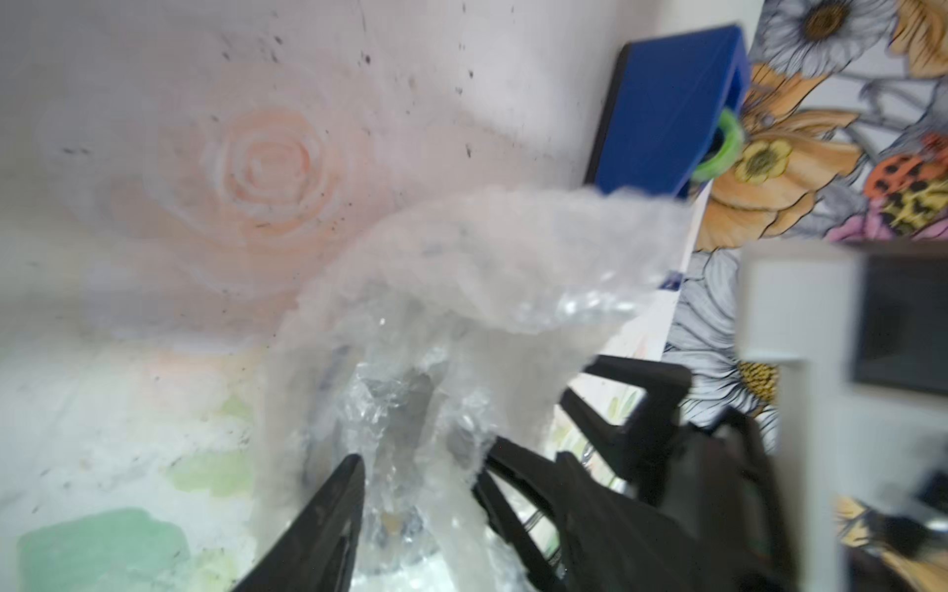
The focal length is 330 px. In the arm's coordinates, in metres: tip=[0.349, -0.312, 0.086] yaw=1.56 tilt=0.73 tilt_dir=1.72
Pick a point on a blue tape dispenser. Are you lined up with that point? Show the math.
Blue tape dispenser: pixel (667, 102)
Where the gripper would land if it went straight down: (357, 364)
Error right in the picture ≈ 0.192 m
Error up in the picture ≈ 0.108 m
Picture right, in the arm's axes = (cos(yaw), sin(yaw)) = (cos(1.56), sin(1.56)) = (0.011, 1.000)
Picture up, in the arm's axes = (-sin(yaw), cos(yaw)) = (-1.000, 0.011)
Move = error right × picture right + error up × picture up = 0.192 × (0.011, 1.000) + 0.108 × (-1.000, 0.011) = (-0.106, 0.193) m
Goal = tip + move = (0.349, -0.312) + (-0.106, 0.193) = (0.243, -0.119) m
Length of the move = √((-0.106)² + 0.193²) = 0.220 m
Lined up (within 0.02 m)? 0.220 ≥ 0.02, so no
